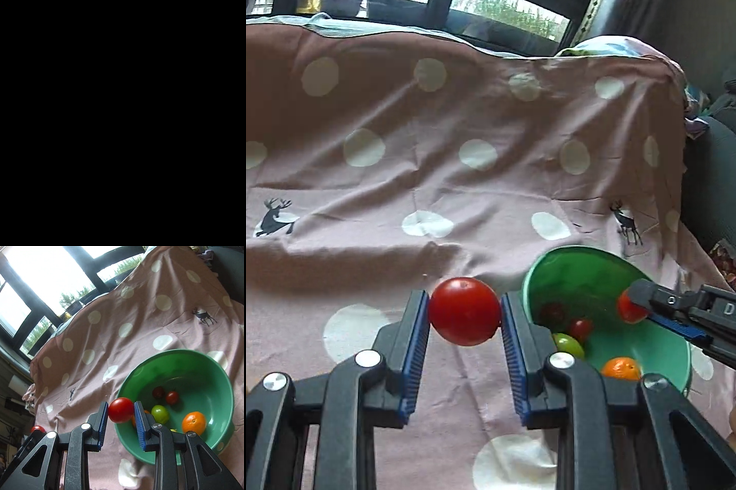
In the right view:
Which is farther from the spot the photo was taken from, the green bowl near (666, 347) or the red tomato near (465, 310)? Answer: the green bowl
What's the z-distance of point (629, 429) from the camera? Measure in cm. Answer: 6.7 centimeters
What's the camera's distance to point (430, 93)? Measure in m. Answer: 0.507 meters
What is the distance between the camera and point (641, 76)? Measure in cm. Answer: 58.2 centimeters
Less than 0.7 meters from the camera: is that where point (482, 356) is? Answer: yes
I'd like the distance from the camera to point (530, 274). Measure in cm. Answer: 29.1 centimeters
